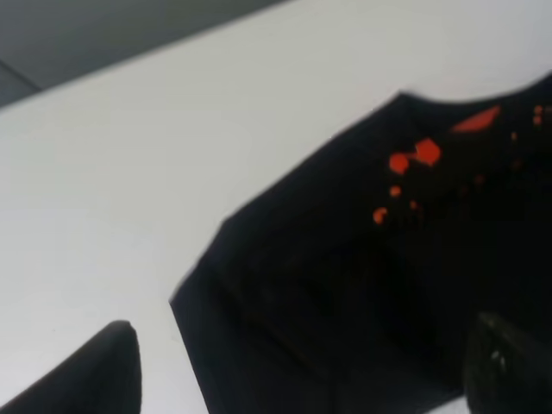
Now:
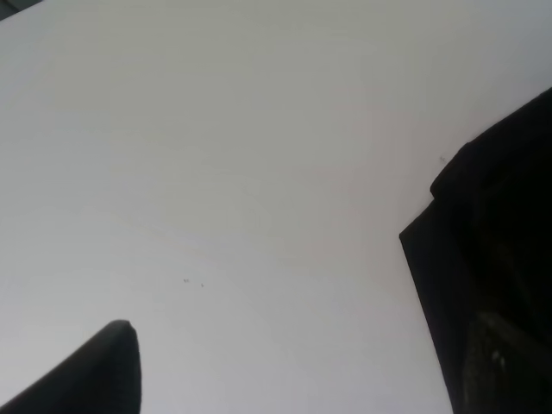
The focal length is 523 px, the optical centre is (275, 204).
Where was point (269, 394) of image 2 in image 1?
out of view
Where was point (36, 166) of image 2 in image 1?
[39, 225]
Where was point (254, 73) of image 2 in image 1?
[248, 147]
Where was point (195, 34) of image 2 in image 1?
[195, 110]
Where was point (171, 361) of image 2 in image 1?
out of view
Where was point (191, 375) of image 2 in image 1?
out of view
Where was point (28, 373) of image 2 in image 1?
out of view
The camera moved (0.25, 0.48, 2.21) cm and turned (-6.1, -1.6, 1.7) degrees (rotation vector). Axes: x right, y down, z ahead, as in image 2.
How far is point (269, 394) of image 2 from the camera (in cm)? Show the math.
In image 1: out of view, so can't triangulate
Depth: about 27.7 cm
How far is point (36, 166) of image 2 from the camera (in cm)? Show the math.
In image 1: (39, 225)
Lens distortion: small
Corrected for the turn = (39, 225) rotated by (6.1, 1.6, -1.7) degrees = (56, 176)
Shift in x = 56 - 36 = 20 px
Pixels from centre = 56 - 275 = -219 px
Depth = (focal length * move right - pixels from centre * move ahead) / shift = (523 * 0.25 - (-219) * 2.21) / 20 = (130.75 - (-483.99)) / 20 = 614.74 / 20 = 30.7 cm
